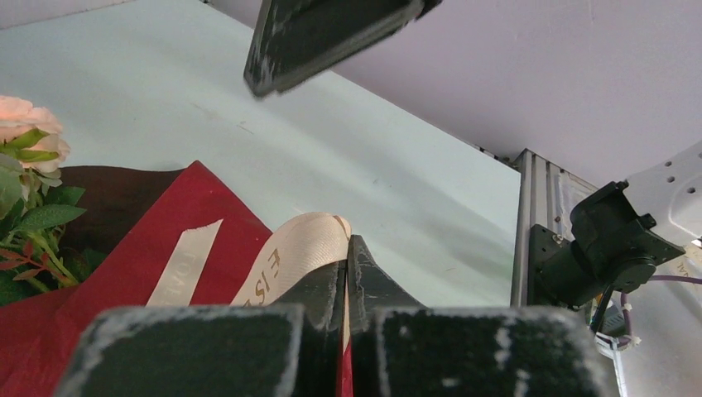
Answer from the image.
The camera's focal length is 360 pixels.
<question>For my depth test, please say which of the spot at (x=300, y=149) and the dark slab at pixel (x=331, y=33) is the farther object.</question>
<answer>The spot at (x=300, y=149).</answer>
<question>Relative to the camera, is the spot at (x=581, y=313) nearer than the spot at (x=627, y=42)?</question>
<answer>Yes.</answer>
<question>does the spot at (x=428, y=132) sit closer to the lens than the spot at (x=267, y=178) does</question>
<answer>No.</answer>
